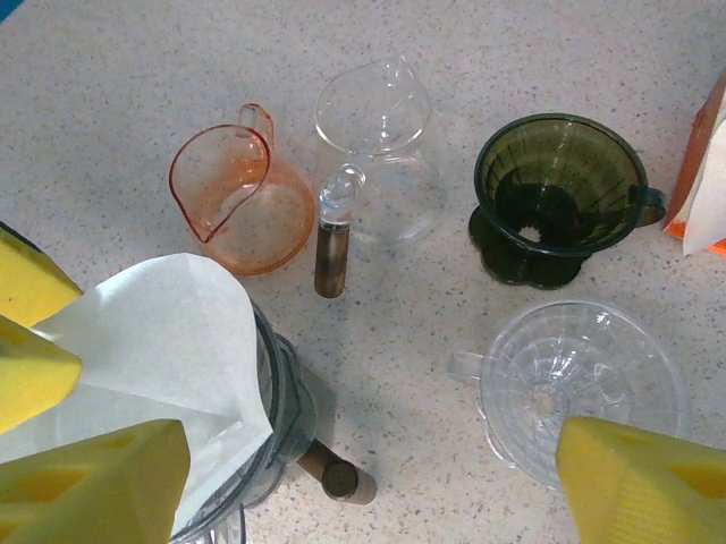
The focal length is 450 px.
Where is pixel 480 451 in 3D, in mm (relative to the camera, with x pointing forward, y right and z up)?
(304, 80, -121)

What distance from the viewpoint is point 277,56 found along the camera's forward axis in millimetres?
461

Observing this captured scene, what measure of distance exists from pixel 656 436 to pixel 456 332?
10.18 inches

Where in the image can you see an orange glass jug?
(245, 209)

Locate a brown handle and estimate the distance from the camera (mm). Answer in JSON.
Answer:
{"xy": [331, 261], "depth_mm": 296}

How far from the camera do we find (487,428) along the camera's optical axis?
12.11 inches

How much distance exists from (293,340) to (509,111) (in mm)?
282

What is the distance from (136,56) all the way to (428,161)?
0.350 meters

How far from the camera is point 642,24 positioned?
0.425 metres

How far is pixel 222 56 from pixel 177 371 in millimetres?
414

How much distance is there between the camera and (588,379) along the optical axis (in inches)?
10.94

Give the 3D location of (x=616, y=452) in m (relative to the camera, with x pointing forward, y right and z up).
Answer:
(0.073, 0.042, -0.029)

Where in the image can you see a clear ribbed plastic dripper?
(579,380)

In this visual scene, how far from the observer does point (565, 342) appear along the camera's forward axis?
0.269 metres

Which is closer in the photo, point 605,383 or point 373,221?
point 605,383

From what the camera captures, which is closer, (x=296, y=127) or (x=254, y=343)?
(x=254, y=343)

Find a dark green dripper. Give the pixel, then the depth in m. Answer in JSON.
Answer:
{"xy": [556, 187], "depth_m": 0.329}

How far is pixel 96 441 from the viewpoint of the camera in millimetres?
80

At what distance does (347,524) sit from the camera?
297 millimetres

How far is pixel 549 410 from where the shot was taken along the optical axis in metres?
0.307

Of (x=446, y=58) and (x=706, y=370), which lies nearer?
(x=706, y=370)
